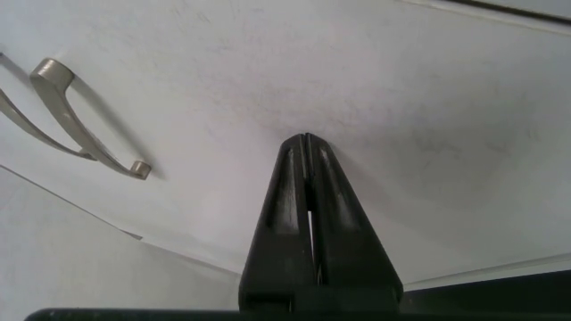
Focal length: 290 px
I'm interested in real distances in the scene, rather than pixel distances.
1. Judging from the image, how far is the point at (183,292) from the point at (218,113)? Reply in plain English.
I get 0.824 m.
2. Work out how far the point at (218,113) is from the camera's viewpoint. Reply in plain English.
I'd estimate 0.190 m.
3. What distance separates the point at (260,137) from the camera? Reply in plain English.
Estimated at 0.197 m.
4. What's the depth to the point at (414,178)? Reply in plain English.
0.181 m.
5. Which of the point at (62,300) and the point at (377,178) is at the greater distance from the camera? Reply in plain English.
That's the point at (62,300).
